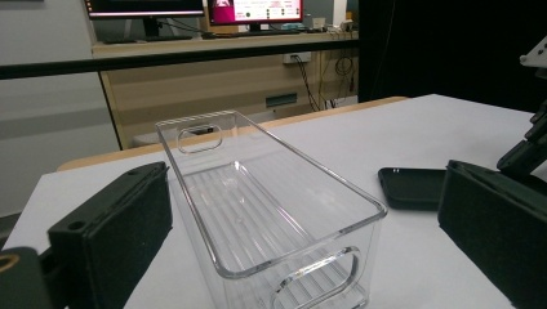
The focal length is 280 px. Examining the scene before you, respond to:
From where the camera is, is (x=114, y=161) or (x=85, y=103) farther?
(x=85, y=103)

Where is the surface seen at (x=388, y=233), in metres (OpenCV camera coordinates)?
(0.102, 0.071, 0.245)

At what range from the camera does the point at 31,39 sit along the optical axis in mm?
1063

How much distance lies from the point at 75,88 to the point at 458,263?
4.700ft

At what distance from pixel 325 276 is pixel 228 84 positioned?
1.432m

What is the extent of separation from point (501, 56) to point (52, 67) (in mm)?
1693

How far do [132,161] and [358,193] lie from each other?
13.84 inches

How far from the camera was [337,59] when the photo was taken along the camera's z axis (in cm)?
179.4

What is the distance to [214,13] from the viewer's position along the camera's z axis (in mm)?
1703

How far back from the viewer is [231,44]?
1.436 m

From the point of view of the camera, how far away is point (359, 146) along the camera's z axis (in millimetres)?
422

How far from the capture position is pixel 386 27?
1.438 metres

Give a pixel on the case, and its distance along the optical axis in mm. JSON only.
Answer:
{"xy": [408, 187], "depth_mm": 303}

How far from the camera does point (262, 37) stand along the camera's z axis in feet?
5.104

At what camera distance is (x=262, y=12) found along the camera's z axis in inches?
69.80

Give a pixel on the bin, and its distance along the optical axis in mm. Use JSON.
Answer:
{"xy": [258, 213], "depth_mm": 276}

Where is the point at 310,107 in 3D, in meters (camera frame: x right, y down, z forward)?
(0.244, -0.306, 1.845)

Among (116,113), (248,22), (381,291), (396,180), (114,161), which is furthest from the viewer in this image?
(248,22)

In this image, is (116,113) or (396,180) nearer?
(396,180)
